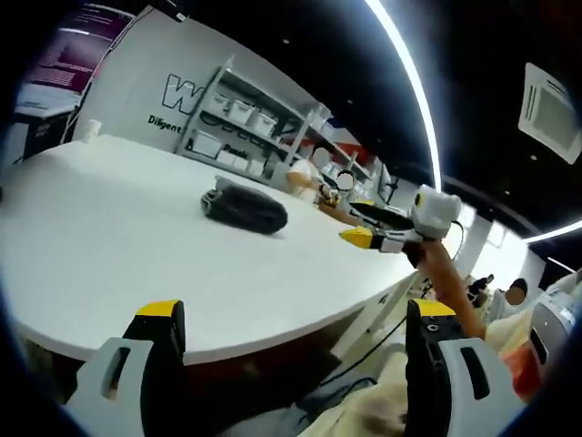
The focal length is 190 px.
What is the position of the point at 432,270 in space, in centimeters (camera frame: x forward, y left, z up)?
(26.1, -23.6, -8.9)

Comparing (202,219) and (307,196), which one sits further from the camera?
(307,196)

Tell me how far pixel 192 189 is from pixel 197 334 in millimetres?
463

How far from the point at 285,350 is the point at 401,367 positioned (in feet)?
5.755

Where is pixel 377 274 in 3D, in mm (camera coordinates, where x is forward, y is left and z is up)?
(530, -251, -169)

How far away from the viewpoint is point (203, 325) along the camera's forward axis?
0.443 ft

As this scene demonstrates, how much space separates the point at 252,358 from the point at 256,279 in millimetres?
107

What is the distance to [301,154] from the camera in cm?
326.4

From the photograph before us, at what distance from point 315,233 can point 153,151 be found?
34.98 inches

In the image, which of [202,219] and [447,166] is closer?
[202,219]

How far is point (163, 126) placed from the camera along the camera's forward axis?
196.9 cm

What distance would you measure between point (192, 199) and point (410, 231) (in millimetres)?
460

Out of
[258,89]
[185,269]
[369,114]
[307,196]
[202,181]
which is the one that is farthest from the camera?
[369,114]

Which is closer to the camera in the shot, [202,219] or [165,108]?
[202,219]

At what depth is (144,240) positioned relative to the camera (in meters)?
0.189

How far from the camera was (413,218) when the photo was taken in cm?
28.4

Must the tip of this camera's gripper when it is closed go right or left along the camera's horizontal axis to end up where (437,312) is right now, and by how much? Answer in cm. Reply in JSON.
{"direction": "right", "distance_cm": 8.0}

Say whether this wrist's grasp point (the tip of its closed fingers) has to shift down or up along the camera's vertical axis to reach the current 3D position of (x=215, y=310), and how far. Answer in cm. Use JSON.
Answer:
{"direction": "down", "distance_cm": 3.8}

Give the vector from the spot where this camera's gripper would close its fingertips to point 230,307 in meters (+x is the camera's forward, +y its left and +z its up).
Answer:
(0.051, 0.063, -0.040)

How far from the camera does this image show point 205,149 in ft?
7.258

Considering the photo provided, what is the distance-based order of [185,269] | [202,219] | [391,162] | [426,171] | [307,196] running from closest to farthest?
[185,269], [202,219], [307,196], [426,171], [391,162]

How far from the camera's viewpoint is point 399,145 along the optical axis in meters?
3.978

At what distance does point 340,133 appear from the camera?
13.649 ft

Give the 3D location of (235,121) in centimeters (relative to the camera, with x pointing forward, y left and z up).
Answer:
(204.3, 72.2, 117.0)

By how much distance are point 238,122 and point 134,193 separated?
216.7 centimetres

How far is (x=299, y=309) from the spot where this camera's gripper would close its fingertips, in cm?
12.1

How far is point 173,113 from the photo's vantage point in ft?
6.485
